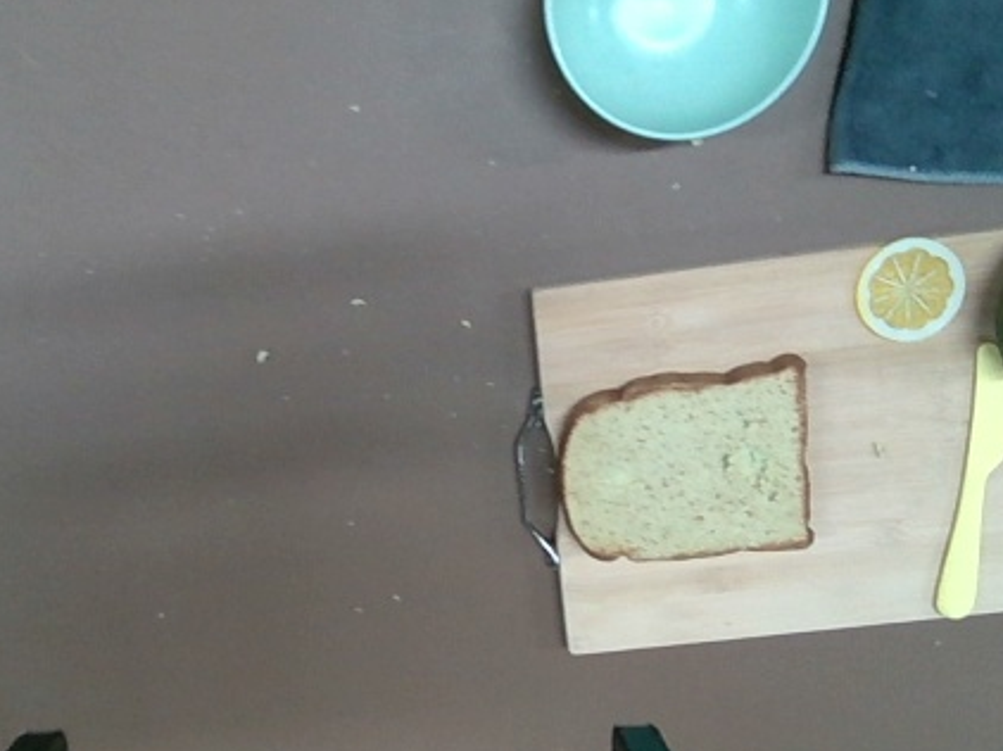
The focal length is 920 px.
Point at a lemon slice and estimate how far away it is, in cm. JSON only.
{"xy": [909, 295], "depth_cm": 50.8}
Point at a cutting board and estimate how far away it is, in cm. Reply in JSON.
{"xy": [887, 405], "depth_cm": 52.9}
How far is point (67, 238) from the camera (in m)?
0.533
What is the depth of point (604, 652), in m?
0.588
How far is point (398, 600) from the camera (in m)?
0.594
